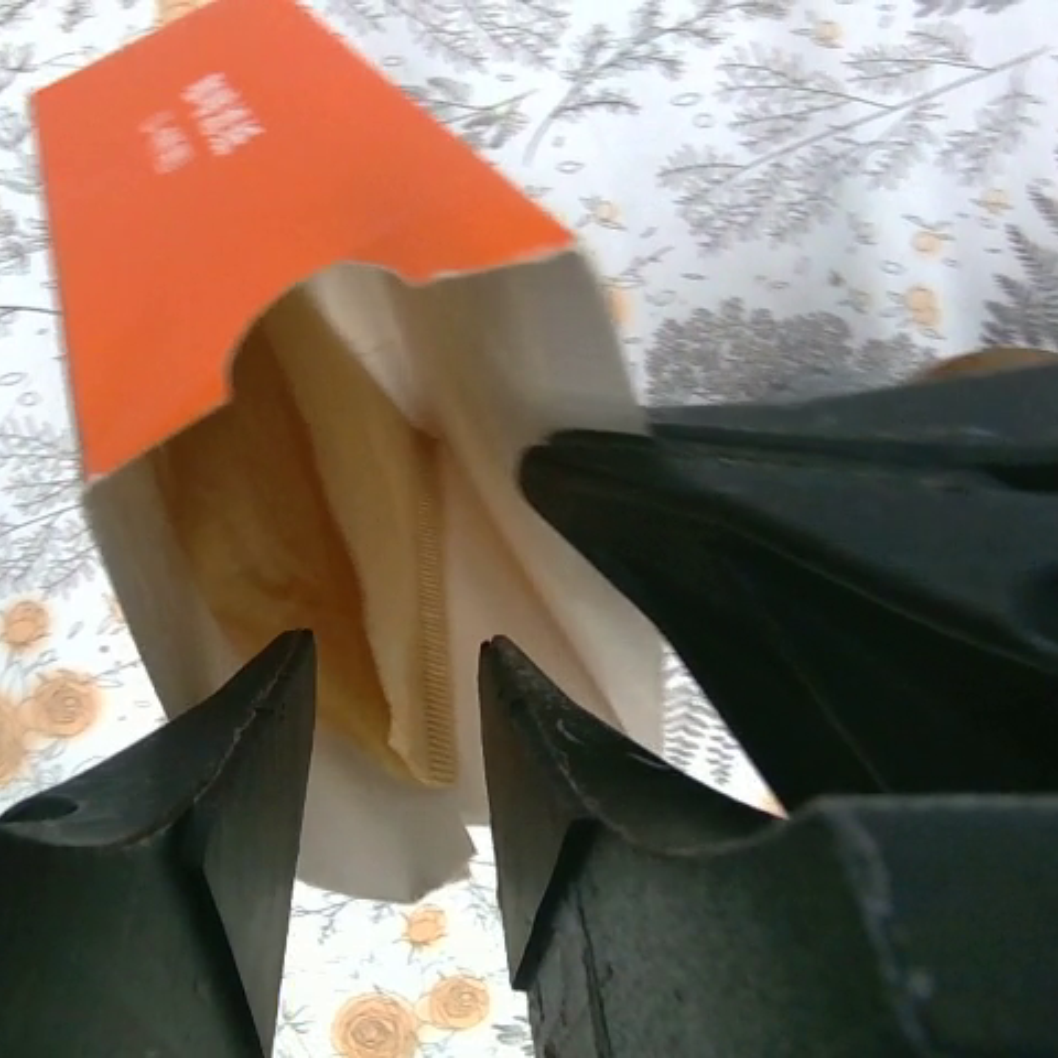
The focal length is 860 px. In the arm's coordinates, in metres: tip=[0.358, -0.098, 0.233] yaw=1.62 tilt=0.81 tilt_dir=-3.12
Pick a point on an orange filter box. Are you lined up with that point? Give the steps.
Orange filter box: at (256, 270)
Where the gripper would land, going straight down: (386, 555)
Offset right in the picture ~ -0.016 m
Offset up in the picture ~ 0.051 m
Picture right, in the arm's axes = (cos(yaw), sin(yaw)) = (cos(1.62), sin(1.62)) = (-0.049, 0.999)
Picture up, in the arm's axes = (-sin(yaw), cos(yaw)) = (-0.999, -0.049)
Move = offset right * picture right + offset up * picture up = -0.016 * (-0.049, 0.999) + 0.051 * (-0.999, -0.049) = (-0.050, -0.018) m
New position = tip + move = (0.358, -0.098) + (-0.050, -0.018) = (0.308, -0.116) m
Distance to move = sqrt((-0.050)**2 + (-0.018)**2) = 0.053 m
Lined up (within 0.02 m)? 0.053 >= 0.02, so no
